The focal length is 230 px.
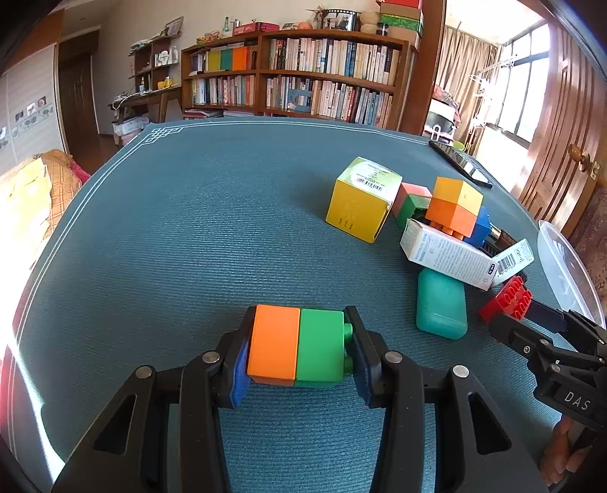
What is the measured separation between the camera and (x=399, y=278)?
0.159 meters

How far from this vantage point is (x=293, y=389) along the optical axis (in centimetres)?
10.5

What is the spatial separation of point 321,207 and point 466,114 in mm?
4937

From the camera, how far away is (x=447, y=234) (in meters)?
0.153

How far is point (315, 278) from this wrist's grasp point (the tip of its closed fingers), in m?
0.030

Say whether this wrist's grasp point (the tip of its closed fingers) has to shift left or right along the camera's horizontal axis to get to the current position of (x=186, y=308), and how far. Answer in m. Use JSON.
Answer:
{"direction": "left", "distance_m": 0.068}

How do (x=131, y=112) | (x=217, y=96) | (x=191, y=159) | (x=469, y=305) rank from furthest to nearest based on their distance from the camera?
(x=131, y=112), (x=217, y=96), (x=191, y=159), (x=469, y=305)

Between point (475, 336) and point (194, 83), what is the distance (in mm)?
2068

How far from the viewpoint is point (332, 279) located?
0.503ft

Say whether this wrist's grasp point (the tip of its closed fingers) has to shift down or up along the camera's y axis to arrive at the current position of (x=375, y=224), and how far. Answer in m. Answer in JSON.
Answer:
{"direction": "up", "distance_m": 0.056}

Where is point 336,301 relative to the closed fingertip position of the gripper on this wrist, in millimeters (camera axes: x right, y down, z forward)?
(23, -5, 11)

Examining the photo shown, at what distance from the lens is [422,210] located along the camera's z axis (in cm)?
17.5

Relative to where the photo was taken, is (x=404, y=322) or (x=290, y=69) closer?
(x=404, y=322)

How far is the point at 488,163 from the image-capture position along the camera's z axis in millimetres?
2568

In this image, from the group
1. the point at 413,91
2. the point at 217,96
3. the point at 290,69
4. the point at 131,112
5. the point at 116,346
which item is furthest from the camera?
the point at 131,112

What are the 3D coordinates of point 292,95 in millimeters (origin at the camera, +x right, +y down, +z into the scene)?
(-40, -906, 1118)

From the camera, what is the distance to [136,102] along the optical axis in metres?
1.273

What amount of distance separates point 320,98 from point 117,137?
2.426m

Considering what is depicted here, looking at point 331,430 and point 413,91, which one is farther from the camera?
point 413,91

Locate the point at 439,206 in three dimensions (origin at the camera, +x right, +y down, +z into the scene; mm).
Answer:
(110, -37, 157)

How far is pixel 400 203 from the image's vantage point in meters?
0.200

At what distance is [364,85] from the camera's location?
89.8cm

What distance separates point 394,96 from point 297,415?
47.16 inches

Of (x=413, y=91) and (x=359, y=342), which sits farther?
(x=413, y=91)

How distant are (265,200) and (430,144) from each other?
1.418ft

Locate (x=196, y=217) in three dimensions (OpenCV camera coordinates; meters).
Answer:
(-0.088, -0.030, 0.183)

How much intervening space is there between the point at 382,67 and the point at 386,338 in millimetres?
1215
